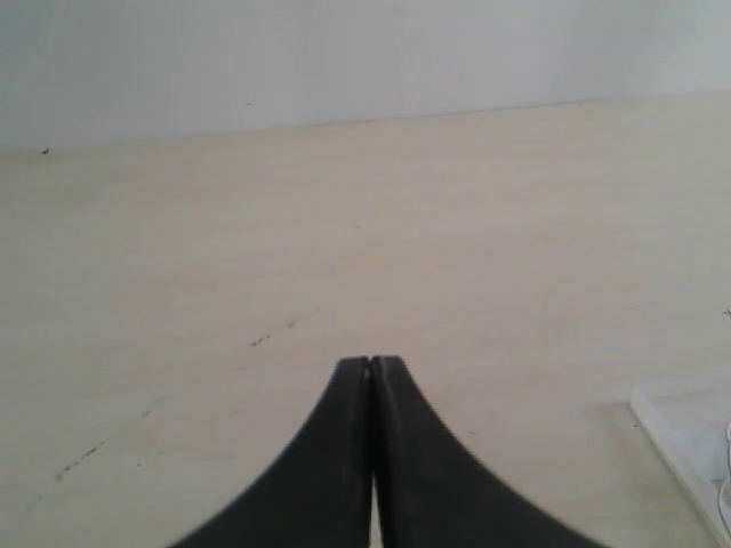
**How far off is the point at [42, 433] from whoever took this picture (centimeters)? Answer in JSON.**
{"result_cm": 32.6}

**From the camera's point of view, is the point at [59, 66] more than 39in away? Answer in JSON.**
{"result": false}

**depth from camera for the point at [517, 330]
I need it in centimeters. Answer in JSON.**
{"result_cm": 38.2}

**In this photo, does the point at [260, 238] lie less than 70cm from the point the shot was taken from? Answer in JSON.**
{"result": true}

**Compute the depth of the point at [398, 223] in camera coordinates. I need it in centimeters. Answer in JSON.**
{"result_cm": 49.7}

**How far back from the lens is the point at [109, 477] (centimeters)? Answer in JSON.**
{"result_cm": 30.1}

